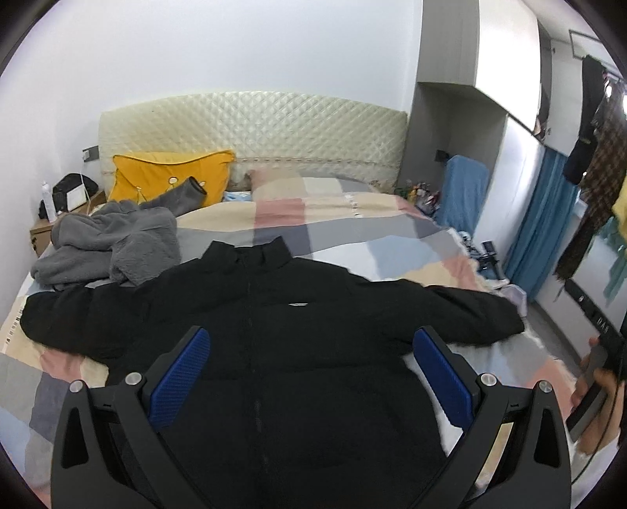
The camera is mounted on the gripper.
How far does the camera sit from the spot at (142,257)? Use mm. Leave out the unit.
513
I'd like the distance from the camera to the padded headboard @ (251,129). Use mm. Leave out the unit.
1055
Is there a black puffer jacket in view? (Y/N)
Y
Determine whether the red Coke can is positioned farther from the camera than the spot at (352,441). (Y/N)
red Coke can not found
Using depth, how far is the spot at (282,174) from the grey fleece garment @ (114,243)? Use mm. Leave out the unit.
797
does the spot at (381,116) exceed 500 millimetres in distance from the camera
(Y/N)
Y
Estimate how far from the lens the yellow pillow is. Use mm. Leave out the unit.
933
